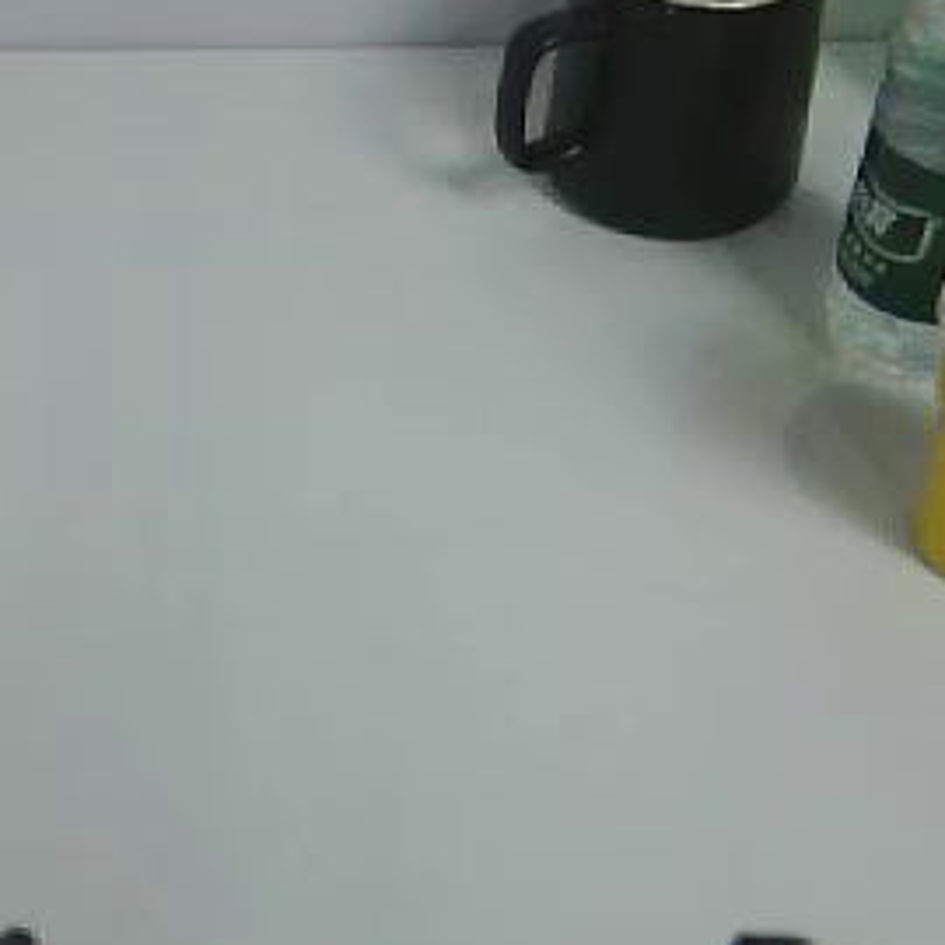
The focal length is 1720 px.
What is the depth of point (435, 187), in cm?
61.6
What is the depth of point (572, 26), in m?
0.558
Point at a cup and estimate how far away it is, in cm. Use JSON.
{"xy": [680, 43], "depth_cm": 54.7}
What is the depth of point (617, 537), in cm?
49.3
